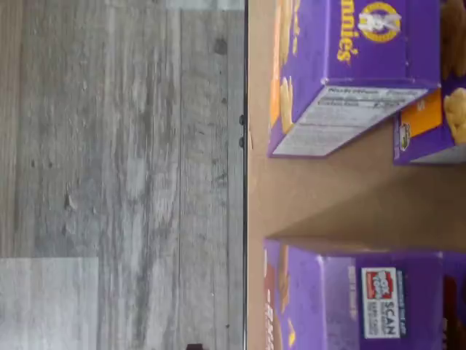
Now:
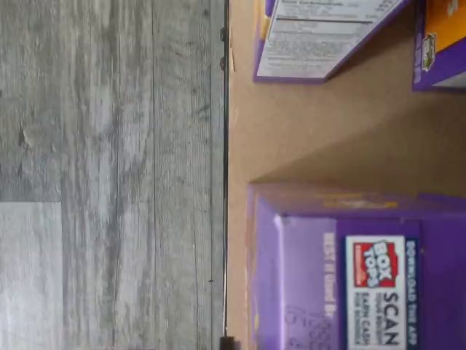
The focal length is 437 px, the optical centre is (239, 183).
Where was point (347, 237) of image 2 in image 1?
[362, 268]
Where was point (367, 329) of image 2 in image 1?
[376, 324]
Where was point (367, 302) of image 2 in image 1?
[375, 308]
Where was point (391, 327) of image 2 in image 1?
[390, 323]
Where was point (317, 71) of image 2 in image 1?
[320, 151]
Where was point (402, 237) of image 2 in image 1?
[394, 268]
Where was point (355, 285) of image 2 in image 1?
[368, 298]
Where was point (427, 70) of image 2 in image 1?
[404, 150]
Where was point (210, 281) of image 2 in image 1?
[227, 325]
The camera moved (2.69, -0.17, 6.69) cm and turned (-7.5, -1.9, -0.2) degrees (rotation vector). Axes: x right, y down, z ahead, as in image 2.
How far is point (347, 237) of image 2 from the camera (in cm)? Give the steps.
Same point in image 1: (362, 268)
Lens distortion: small
Without the rotation = (362, 268) rotated by (7.5, 1.9, 0.2) degrees = (375, 211)
Shift in x = 375 - 347 = 28 px
Pixels from centre = 375 - 239 = 136 px
Depth = (focal length * move right - pixels from centre * move ahead) / shift = (437 * 2.69 - 136 * 6.69) / 28 = (1175.53 - 909.84) / 28 = 265.69 / 28 = 9.5 cm
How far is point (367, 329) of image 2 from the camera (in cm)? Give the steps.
Same point in image 1: (376, 324)
Lens distortion: small
Without the rotation = (376, 324) rotated by (7.5, 1.9, 0.2) degrees = (387, 265)
Shift in y = 265 - 329 = -64 px
Pixels from centre = 265 - 183 = 82 px
Depth = (focal length * move down - pixels from centre * move ahead) / shift = (437 * (-0.17) - 82 * 6.69) / (-64) = (-74.29 - 548.58) / (-64) = -622.87 / (-64) = 9.7 cm
